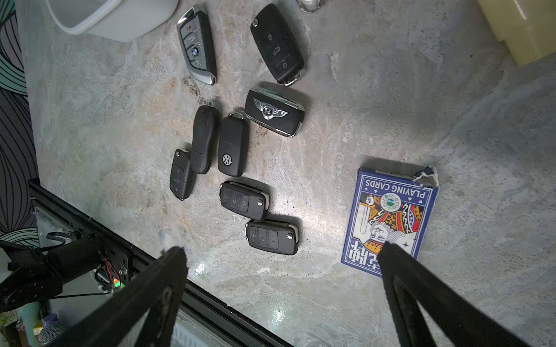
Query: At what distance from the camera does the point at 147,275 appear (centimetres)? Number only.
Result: 6.7
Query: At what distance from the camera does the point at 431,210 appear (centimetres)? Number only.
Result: 15.8
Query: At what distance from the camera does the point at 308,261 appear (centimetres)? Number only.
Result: 22.1
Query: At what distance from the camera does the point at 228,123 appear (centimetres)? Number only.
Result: 22.2
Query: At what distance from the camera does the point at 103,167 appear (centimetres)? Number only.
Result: 34.2
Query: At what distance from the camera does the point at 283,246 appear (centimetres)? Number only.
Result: 21.4
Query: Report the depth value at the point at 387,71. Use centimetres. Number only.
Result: 17.4
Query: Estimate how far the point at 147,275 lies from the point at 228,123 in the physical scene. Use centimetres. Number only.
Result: 17.7
